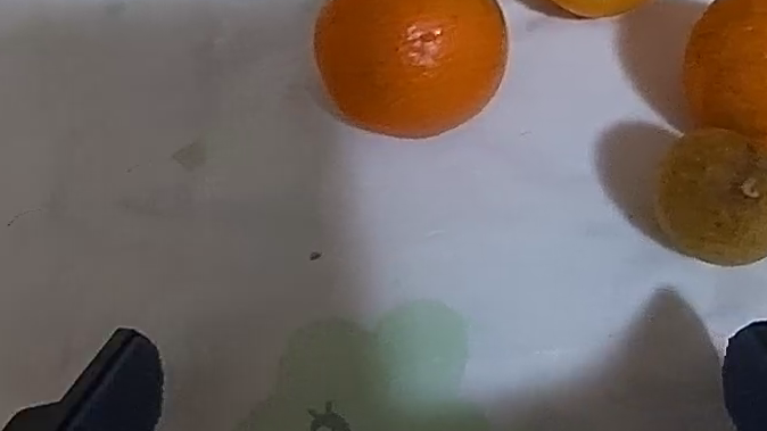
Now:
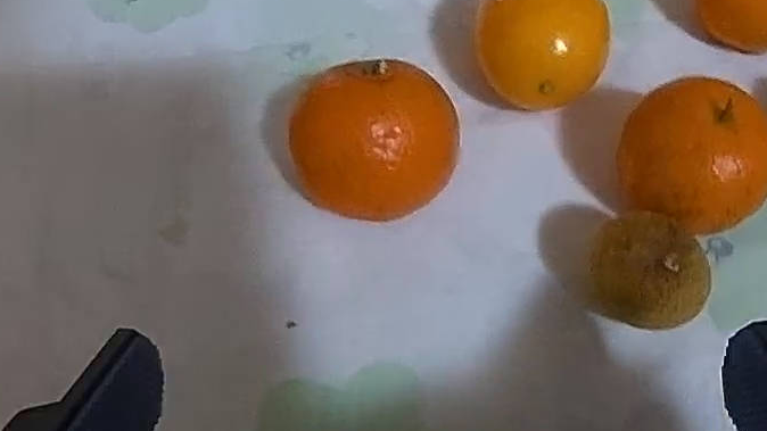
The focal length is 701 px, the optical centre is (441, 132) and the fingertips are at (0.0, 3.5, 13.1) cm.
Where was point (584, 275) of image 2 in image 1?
[651, 201]
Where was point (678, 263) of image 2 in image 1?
[757, 188]
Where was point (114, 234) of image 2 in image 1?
[130, 164]
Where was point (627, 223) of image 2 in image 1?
[699, 142]
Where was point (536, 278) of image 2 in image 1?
[595, 204]
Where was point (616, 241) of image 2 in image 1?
[687, 162]
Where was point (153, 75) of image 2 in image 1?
out of view
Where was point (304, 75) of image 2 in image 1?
out of view
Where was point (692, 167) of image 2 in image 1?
out of view
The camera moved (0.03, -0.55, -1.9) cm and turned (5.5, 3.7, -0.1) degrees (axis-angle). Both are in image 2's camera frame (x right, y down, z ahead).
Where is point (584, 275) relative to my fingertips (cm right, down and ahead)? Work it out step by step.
In image 1: (651, 201)
Lens distortion: too large to triangulate
Depth ≈ 15.8 cm
Right of the camera = (x - centre x) · depth / focal length = (584 - 441) · 15.8 / 701 = 3.2 cm
Down from the camera = (y - centre y) · depth / focal length = (275 - 132) · 15.8 / 701 = 3.2 cm
Offset = (right, down, depth) - fingertips = (3.2, 3.2, 15.8) - (0.0, 3.5, 13.1) = (3.2, -0.3, 2.7) cm
Between the fingers? no
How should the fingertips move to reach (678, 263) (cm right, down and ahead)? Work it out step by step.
In image 1: (757, 188)
Lens distortion: too large to triangulate
Depth ≈ 13.8 cm
Right of the camera ≈ 4.9 cm
Down from the camera ≈ 2.7 cm
Offset = (right, down, depth) - fingertips = (4.9, 2.7, 13.8) - (0.0, 3.5, 13.1) = (4.9, -0.8, 0.7) cm
Between the fingers? maybe
